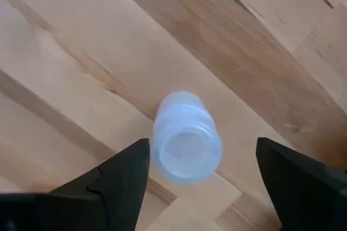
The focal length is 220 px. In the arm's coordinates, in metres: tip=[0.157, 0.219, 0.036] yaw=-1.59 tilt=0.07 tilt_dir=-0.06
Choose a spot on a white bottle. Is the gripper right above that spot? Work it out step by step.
White bottle: at (186, 138)
Spot straight below the gripper: (206, 145)
Error right in the image ≈ -0.010 m
Error up in the image ≈ 0.009 m
Image right, in the arm's axes = (cos(yaw), sin(yaw)) = (cos(-1.59), sin(-1.59)) = (-0.019, -1.000)
Image up, in the arm's axes = (-sin(yaw), cos(yaw)) = (1.000, -0.019)
Move = error right × image right + error up × image up = -0.010 × (-0.019, -1.000) + 0.009 × (1.000, -0.019) = (0.009, 0.010) m
New position = tip + move = (0.157, 0.219) + (0.009, 0.010) = (0.166, 0.229) m
Distance to move = √(0.009² + 0.010²) = 0.013 m
Lined up (within 0.02 m)? 0.013 < 0.02, so yes
